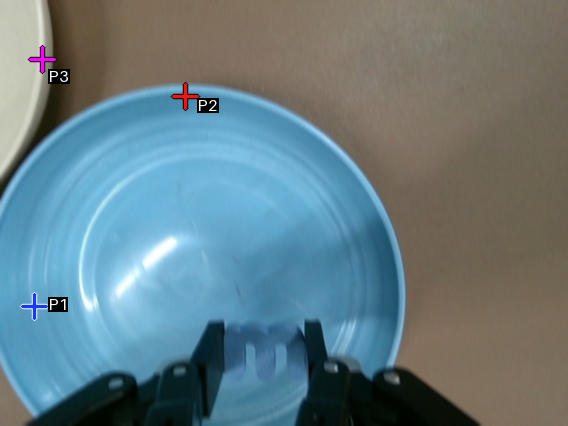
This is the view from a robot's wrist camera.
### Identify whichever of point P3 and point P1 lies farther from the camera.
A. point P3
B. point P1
B

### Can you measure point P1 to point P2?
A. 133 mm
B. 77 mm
A

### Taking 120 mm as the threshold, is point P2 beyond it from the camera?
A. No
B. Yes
B

